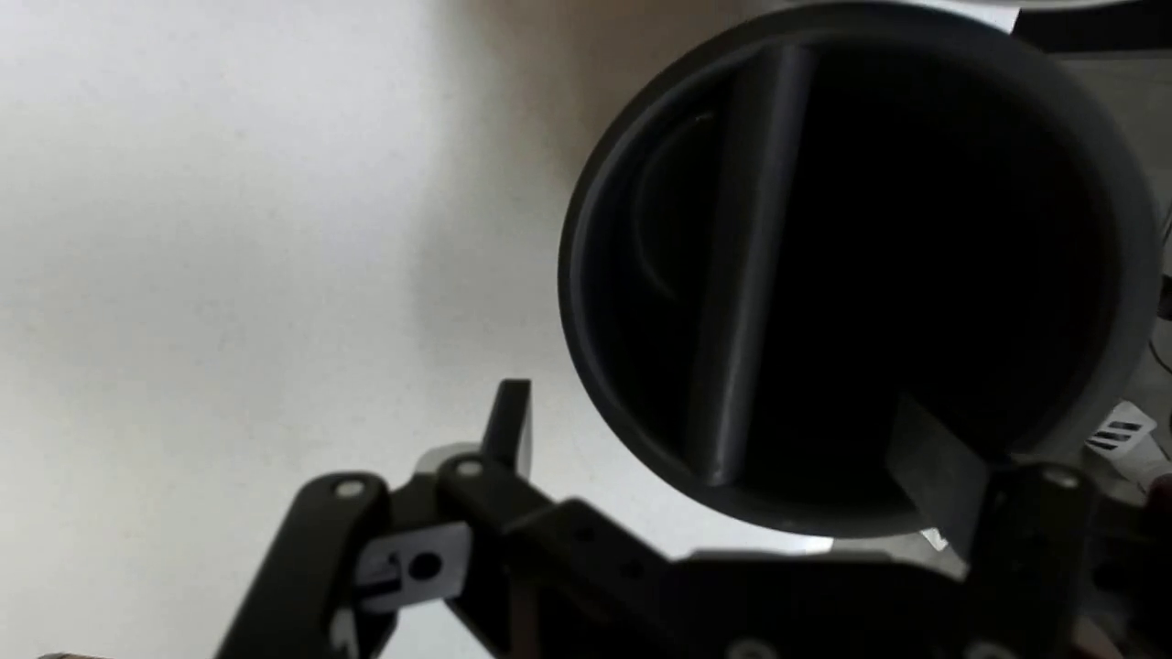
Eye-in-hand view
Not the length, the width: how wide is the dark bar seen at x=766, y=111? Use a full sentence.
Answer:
The width of the dark bar seen at x=766, y=111 is 0.8 inches.
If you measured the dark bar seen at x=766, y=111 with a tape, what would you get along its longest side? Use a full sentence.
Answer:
The actual length of the dark bar seen at x=766, y=111 is close to 5.9 inches.
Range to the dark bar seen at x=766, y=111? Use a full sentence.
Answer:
Along the camera's viewing axis, the dark bar seen at x=766, y=111 is 8.0 inches out.
